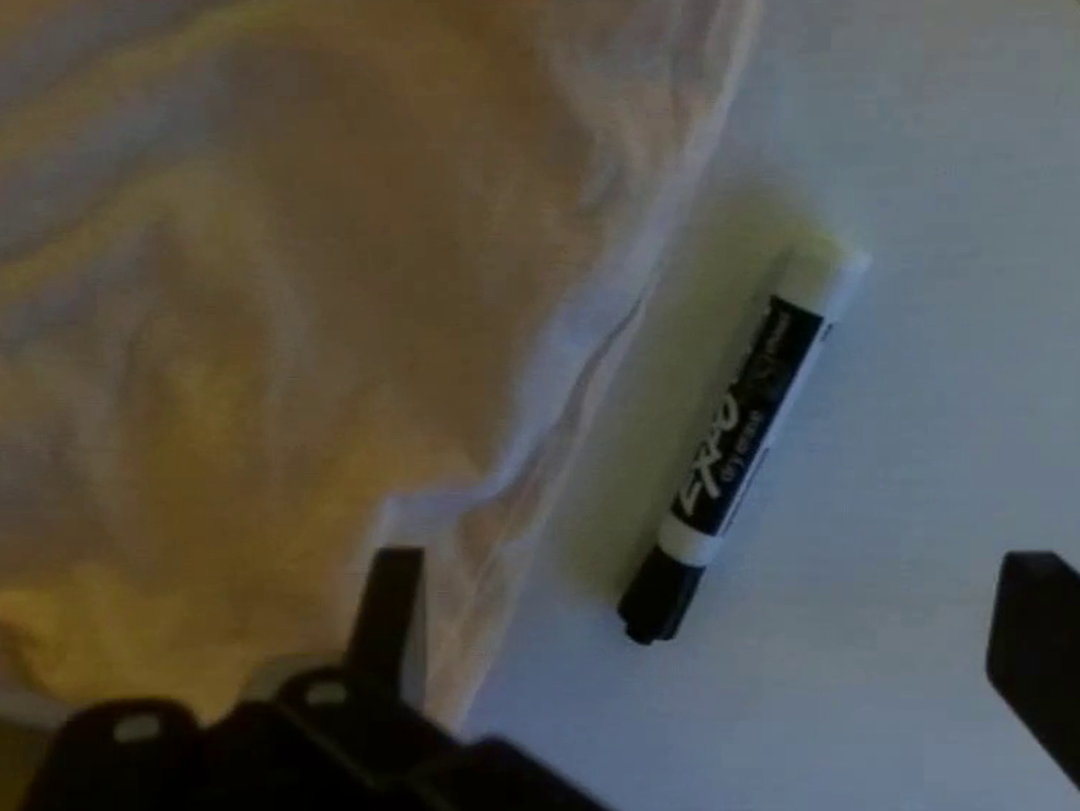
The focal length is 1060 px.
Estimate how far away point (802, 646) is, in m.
0.314
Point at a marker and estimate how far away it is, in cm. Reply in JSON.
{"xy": [818, 277], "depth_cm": 26.7}
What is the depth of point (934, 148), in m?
0.265
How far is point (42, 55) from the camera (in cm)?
25.8
